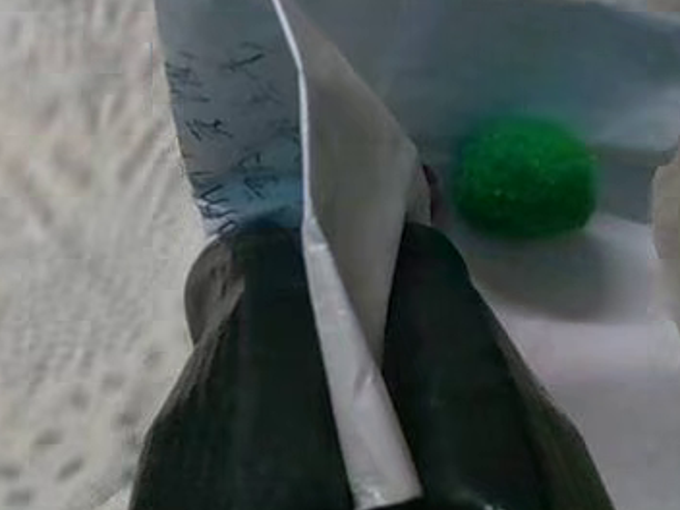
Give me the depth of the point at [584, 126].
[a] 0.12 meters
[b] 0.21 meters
a
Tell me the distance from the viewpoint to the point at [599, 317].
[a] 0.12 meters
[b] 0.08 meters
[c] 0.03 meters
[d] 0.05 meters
a
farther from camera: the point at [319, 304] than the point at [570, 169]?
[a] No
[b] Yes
a
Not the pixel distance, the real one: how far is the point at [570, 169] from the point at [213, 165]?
0.05 meters
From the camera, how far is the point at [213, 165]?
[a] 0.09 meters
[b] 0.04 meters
a
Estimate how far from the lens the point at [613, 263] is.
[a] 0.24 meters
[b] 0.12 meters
b
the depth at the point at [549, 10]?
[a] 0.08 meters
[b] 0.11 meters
b
